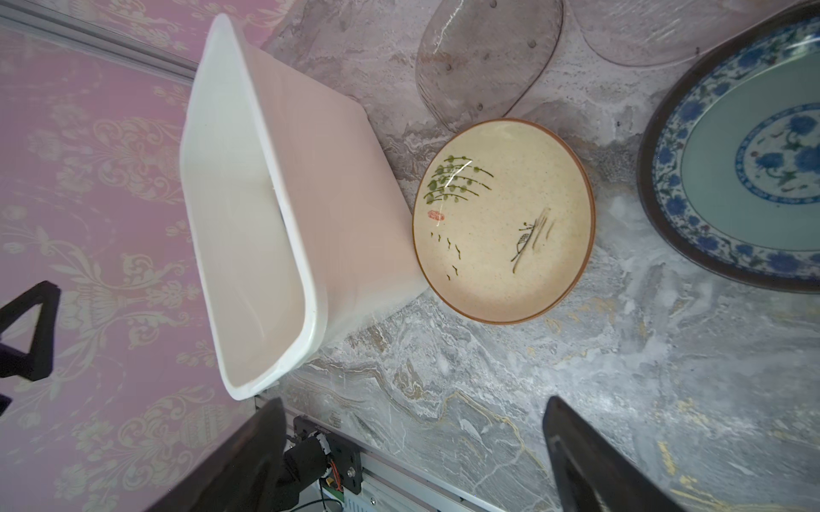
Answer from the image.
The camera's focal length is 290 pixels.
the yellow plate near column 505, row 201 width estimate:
17.6 cm
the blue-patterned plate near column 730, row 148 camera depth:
18.9 cm
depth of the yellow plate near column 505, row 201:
28.7 cm
